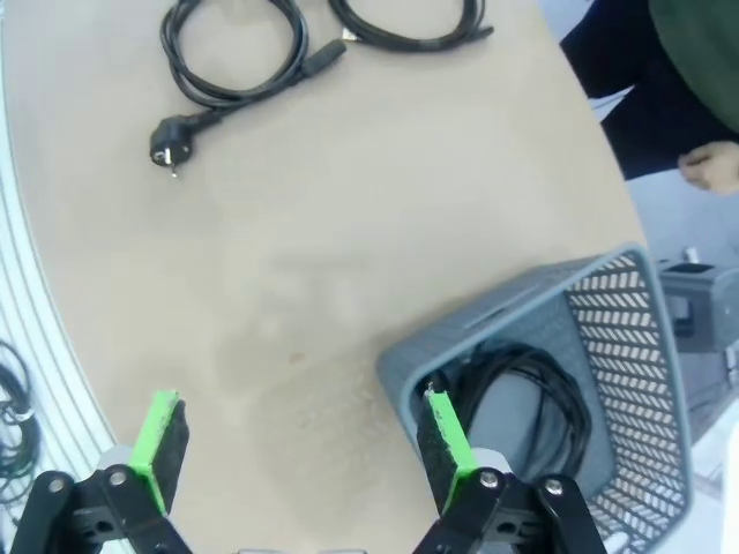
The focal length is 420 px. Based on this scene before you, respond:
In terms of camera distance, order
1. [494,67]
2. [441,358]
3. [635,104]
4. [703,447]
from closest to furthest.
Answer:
[441,358] → [494,67] → [635,104] → [703,447]

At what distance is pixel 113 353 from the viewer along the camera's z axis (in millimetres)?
316

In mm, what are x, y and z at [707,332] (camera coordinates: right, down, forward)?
(1117, 150, 1065)

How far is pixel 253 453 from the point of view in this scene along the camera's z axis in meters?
0.34

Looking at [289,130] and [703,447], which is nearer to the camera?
[289,130]

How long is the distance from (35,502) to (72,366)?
473 millimetres

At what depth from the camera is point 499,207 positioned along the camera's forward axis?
38.6 centimetres

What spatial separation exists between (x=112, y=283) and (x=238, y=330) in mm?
121

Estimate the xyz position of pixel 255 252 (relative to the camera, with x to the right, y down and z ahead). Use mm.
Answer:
(-95, -30, 342)

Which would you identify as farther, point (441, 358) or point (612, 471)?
point (612, 471)

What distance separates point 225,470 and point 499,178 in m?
0.37

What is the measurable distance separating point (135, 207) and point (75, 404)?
30.3 centimetres

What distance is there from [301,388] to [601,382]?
11.98 inches

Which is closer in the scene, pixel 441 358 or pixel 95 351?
pixel 441 358

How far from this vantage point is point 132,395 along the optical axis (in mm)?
319

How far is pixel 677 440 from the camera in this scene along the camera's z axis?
0.976ft

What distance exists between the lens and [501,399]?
380mm

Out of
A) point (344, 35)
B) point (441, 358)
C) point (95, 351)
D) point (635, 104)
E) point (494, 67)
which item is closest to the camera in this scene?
point (441, 358)

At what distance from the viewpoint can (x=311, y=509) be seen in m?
0.35

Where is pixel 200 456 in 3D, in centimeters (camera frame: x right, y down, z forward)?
(-14.9, 14.9, 33.0)

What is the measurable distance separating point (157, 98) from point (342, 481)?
15.32 inches

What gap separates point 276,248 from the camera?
34.6 cm

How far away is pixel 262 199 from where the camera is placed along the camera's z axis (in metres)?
0.34
